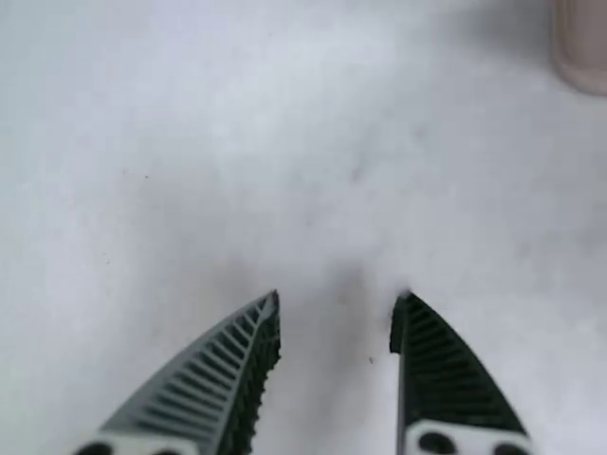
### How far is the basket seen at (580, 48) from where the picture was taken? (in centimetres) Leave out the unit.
12.3

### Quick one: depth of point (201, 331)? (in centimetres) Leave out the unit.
15.1

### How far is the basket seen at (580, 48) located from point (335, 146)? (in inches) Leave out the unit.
3.1

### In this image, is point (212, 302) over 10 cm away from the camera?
Yes

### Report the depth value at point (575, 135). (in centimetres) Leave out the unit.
13.1

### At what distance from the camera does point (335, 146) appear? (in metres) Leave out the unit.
0.156

